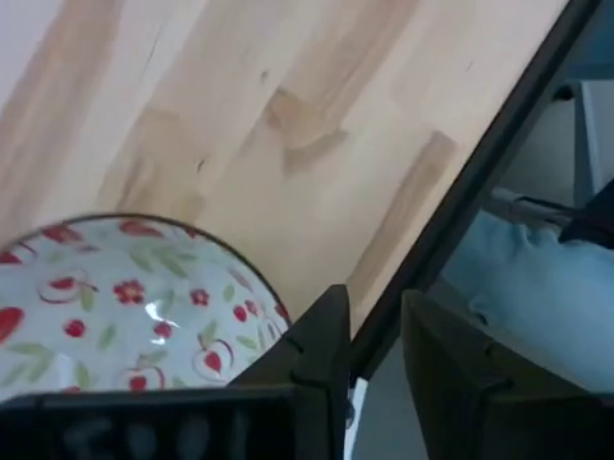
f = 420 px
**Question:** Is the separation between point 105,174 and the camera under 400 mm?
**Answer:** yes

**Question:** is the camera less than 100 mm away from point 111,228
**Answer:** no

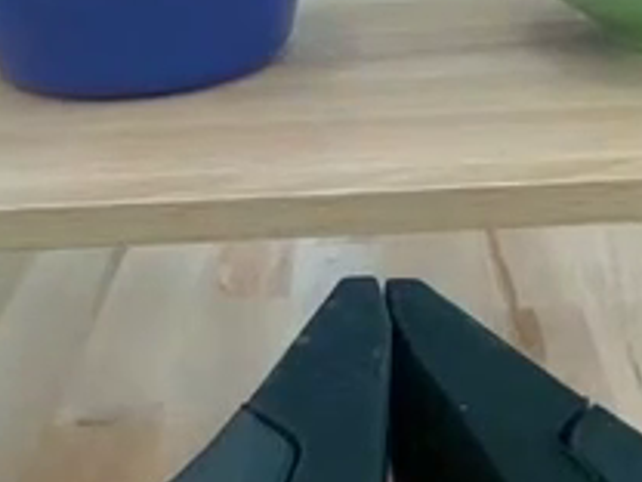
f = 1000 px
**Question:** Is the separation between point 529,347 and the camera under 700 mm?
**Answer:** yes

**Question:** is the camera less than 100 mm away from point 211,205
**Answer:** no

